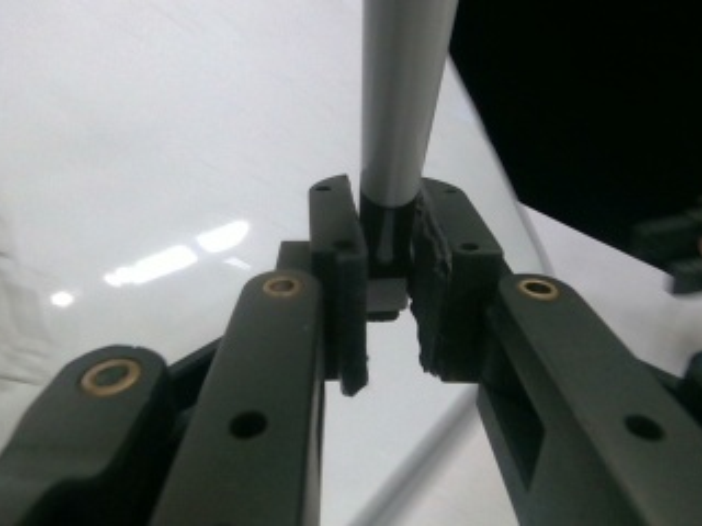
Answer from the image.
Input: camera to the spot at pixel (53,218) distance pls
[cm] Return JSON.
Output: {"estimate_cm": 16.4}
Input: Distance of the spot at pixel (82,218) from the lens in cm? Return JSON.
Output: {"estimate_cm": 17.0}
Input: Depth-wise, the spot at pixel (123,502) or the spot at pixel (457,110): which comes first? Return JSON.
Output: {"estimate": "spot at pixel (123,502)"}
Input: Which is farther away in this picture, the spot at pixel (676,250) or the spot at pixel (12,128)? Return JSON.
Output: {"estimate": "spot at pixel (676,250)"}
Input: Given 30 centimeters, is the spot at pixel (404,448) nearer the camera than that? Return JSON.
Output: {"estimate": true}
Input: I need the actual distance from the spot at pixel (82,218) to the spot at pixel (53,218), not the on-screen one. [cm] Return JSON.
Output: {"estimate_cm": 0.9}
